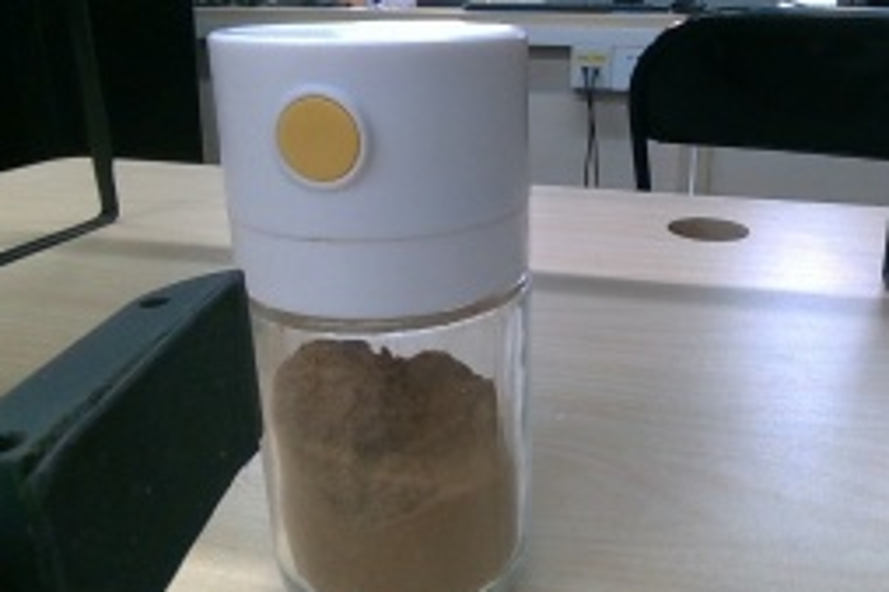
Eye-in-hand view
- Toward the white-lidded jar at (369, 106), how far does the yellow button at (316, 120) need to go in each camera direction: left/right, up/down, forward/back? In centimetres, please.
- Right by 0.8 cm, up by 0.2 cm and forward by 0.0 cm.
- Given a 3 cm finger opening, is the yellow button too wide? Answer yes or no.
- No.
